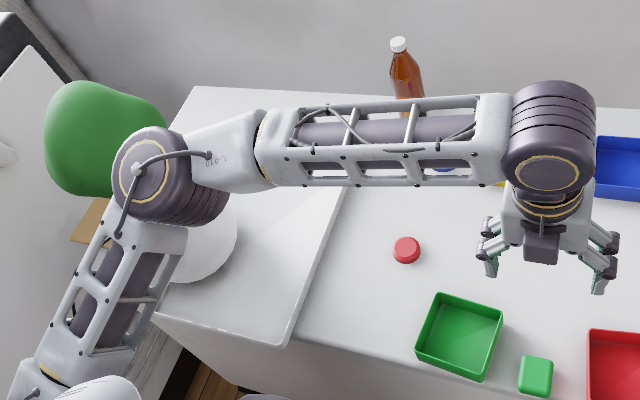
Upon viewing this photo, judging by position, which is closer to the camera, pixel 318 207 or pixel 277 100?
pixel 318 207

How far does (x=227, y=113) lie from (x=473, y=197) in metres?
0.707

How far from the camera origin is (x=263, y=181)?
1.939 feet

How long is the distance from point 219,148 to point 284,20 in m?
1.218

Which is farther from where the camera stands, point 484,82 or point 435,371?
point 484,82

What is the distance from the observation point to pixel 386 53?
1.674 meters

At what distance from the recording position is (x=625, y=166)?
3.610 feet

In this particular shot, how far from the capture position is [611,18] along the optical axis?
1.338m

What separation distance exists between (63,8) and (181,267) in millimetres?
1363

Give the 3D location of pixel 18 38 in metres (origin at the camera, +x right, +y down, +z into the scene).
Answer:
(-0.702, -0.376, 1.327)

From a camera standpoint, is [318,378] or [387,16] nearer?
[318,378]

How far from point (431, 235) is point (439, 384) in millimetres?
289

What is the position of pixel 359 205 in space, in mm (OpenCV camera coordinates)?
(85, 12, 1229)

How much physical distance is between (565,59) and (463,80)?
285mm

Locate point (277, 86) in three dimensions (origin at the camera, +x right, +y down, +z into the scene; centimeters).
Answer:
(-14.8, -39.4, 197.8)

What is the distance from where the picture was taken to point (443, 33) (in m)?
1.542

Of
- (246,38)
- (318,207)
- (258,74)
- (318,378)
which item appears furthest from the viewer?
(258,74)

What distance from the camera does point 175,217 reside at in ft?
2.040

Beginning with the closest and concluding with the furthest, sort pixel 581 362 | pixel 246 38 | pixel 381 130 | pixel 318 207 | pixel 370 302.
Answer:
pixel 381 130 → pixel 581 362 → pixel 370 302 → pixel 318 207 → pixel 246 38

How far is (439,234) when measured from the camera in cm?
113.3

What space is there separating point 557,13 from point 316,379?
1077mm

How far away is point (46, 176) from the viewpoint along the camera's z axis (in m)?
1.426

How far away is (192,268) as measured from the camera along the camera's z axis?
1.140 metres
